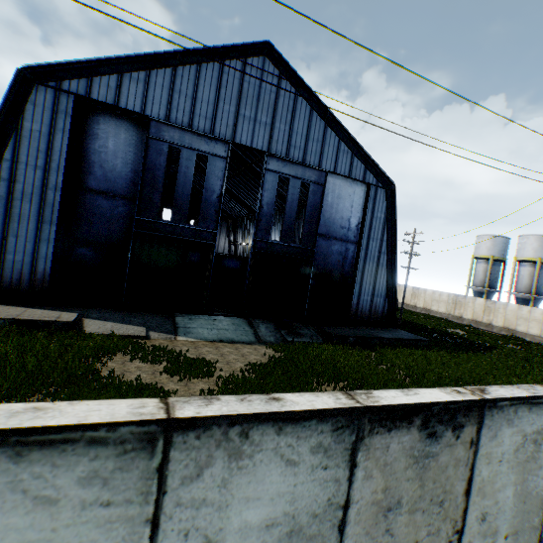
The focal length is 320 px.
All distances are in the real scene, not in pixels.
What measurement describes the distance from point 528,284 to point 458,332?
1710 centimetres

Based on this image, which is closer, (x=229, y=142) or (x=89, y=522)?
(x=89, y=522)

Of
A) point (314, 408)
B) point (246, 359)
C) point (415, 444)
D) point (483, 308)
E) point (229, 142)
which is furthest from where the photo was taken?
point (483, 308)

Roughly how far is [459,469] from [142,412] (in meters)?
2.44

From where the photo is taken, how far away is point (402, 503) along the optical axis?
2260 mm

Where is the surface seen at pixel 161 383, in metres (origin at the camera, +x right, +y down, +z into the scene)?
(-3.64, 3.71, 10.59)

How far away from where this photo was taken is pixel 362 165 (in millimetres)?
22951

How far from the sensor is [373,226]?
23.9m

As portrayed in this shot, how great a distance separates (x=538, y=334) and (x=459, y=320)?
28.8 feet

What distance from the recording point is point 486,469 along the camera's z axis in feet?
8.57

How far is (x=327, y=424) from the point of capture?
193 cm

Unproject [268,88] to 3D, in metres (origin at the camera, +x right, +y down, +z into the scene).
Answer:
(-0.20, -11.44, 19.66)

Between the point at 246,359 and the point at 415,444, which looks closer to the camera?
the point at 415,444

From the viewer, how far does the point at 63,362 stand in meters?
10.6

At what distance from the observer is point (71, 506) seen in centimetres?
143

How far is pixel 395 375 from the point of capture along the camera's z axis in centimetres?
1445

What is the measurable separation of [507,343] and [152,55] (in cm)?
3625

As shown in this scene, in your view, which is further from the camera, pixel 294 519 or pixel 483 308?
pixel 483 308

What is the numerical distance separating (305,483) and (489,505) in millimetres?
1952

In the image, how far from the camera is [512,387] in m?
2.92

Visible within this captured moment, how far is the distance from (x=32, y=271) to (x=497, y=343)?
3517 centimetres

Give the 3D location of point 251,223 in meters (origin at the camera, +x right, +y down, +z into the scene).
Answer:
(-3.43, -8.31, 54.44)

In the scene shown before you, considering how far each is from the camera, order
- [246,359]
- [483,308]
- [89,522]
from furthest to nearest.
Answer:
[483,308] > [246,359] > [89,522]
